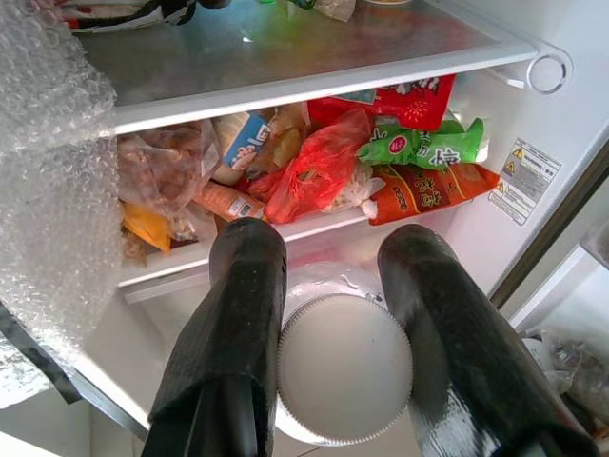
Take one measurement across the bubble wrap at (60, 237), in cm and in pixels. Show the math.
Physical size: about 25.8 cm
Endpoints: (60, 22), (60, 364)
Size in the image = 364 - 22 = 342 px
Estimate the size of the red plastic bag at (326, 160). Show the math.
Physical size: about 18.2 cm
Endpoints: (285, 222), (361, 109)
Size in the image = sqrt((361 - 285)^2 + (222 - 109)^2) = 136 px
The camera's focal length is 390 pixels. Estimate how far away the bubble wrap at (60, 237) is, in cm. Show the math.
Distance from the camera = focal length * physical size / size in the image = 390 * 25.8 / 342 = 29.4 cm
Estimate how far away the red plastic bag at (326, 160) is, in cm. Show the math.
Distance from the camera = focal length * physical size / size in the image = 390 * 18.2 / 136 = 52.2 cm
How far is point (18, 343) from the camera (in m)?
0.28
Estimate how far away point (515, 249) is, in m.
0.61
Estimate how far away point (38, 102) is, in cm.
24.1
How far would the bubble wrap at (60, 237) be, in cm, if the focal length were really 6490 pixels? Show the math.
Distance from the camera = focal length * physical size / size in the image = 6490 * 25.8 / 342 = 489.6 cm
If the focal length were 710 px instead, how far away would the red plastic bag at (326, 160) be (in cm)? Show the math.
Distance from the camera = focal length * physical size / size in the image = 710 * 18.2 / 136 = 95.0 cm
